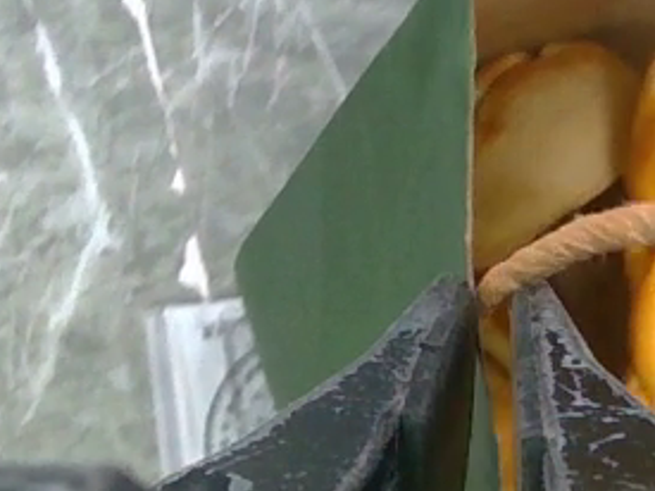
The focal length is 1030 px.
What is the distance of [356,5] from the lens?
466 mm

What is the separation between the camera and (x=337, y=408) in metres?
0.10

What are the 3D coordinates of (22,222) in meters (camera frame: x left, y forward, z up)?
(0.116, 0.433, 0.010)

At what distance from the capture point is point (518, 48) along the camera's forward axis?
304 mm

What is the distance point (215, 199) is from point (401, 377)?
34.3 cm

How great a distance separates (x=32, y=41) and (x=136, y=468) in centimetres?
18.1

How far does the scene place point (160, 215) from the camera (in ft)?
1.43

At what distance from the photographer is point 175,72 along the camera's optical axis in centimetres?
45.3

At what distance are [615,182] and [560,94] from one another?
0.03 m

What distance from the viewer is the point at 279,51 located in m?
0.46

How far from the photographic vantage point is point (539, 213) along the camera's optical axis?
291 mm

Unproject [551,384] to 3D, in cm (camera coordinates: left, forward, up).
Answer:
(-2.1, 9.7, -1.3)

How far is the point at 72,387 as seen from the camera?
41.8 cm

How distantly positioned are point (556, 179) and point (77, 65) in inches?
9.43

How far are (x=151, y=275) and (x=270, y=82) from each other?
3.78 inches

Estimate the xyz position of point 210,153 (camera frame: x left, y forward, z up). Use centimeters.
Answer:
(4.6, 44.4, 3.9)

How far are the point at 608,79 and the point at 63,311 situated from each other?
0.777 ft

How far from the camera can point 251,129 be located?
1.469 ft
